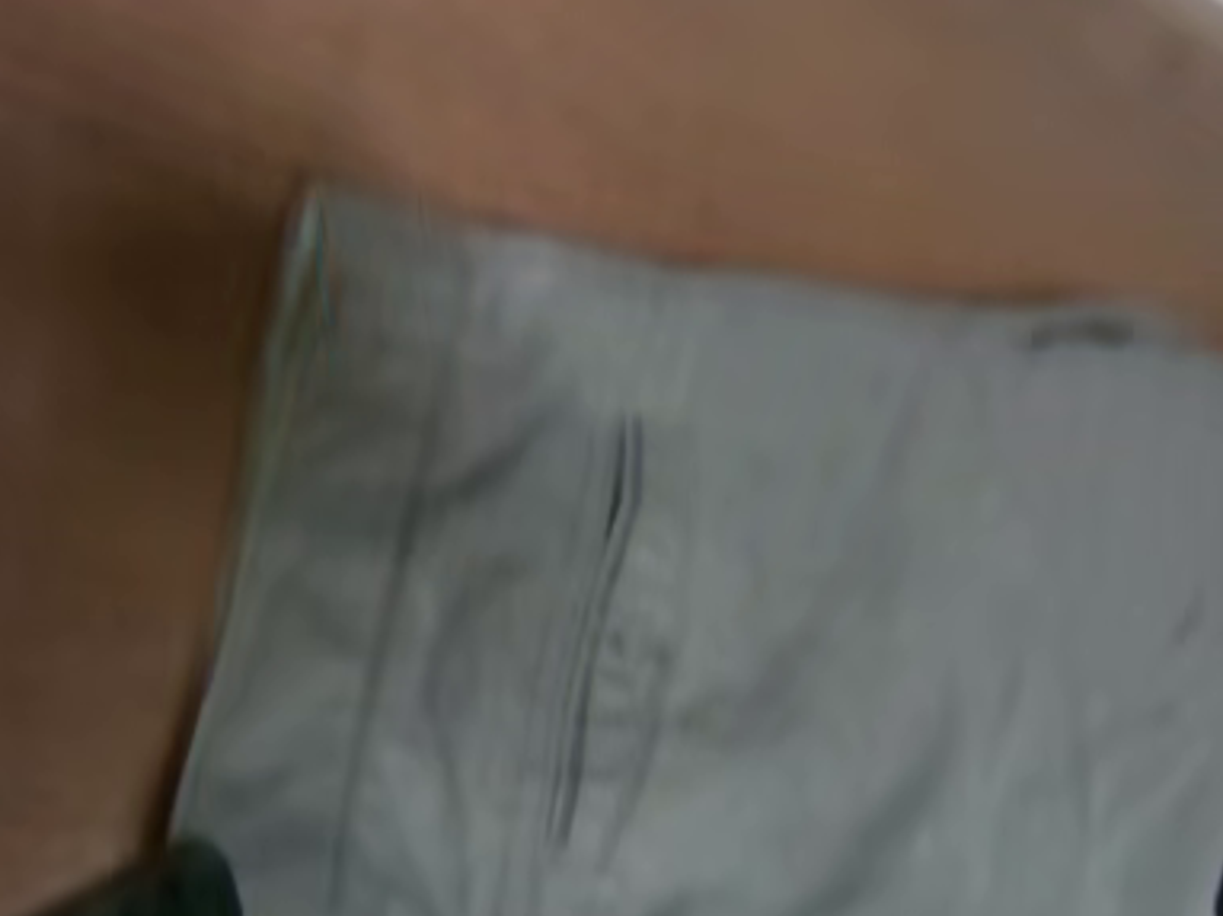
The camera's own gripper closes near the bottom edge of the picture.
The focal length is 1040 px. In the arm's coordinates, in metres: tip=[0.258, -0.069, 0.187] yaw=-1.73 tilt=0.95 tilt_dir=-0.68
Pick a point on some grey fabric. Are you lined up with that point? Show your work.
Grey fabric: at (793, 665)
Going straight down, the gripper lands at: (263, 867)
Offset right in the picture ≈ 0.158 m
Offset up in the picture ≈ 0.067 m
Picture right, in the arm's axes = (cos(yaw), sin(yaw)) = (cos(-1.73), sin(-1.73)) = (-0.159, -0.987)
Picture up, in the arm's axes = (-sin(yaw), cos(yaw)) = (0.987, -0.159)
Move = offset right × picture right + offset up × picture up = 0.158 × (-0.159, -0.987) + 0.067 × (0.987, -0.159) = (0.041, -0.167) m
Goal = tip + move = (0.258, -0.069) + (0.041, -0.167) = (0.299, -0.236) m
Length of the move = √(0.041² + (-0.167)²) = 0.172 m
Lined up (within 0.02 m)? 0.172 ≥ 0.02, so no
